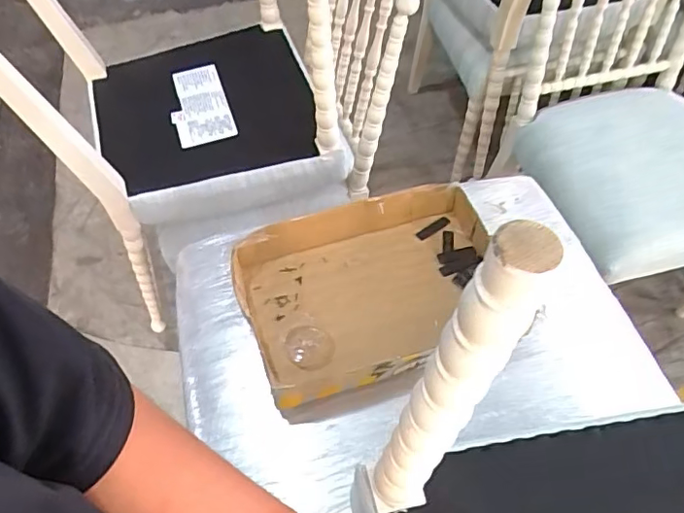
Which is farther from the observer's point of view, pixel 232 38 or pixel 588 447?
pixel 232 38

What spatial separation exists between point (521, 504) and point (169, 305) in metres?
1.39

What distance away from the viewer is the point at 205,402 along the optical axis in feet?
2.32

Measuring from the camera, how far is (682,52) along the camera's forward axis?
133.2 centimetres

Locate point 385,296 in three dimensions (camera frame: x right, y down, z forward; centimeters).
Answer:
(5.8, 5.5, 76.0)

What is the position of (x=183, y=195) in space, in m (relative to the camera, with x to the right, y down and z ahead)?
(-0.310, -0.118, 1.058)

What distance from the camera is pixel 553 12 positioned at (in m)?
1.16

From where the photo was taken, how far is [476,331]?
24.6 cm

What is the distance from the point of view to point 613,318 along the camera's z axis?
0.81 meters

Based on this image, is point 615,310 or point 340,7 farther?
point 340,7

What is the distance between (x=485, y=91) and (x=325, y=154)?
0.59m

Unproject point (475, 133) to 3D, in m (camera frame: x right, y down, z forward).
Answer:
(0.377, -0.348, 1.588)

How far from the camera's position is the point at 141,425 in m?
0.36

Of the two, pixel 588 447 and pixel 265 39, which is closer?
pixel 588 447

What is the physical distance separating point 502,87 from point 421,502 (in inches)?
46.07

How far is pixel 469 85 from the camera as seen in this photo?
1.53m

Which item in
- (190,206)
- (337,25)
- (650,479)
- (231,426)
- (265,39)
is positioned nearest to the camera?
(650,479)

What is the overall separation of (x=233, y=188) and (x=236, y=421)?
540mm

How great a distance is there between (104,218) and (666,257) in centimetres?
163.4

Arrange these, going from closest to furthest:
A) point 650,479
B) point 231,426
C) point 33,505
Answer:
point 33,505 < point 650,479 < point 231,426

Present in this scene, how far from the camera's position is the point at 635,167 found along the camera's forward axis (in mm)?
1204

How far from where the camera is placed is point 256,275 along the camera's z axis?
79.0 centimetres

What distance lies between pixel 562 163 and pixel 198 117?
2.650 feet
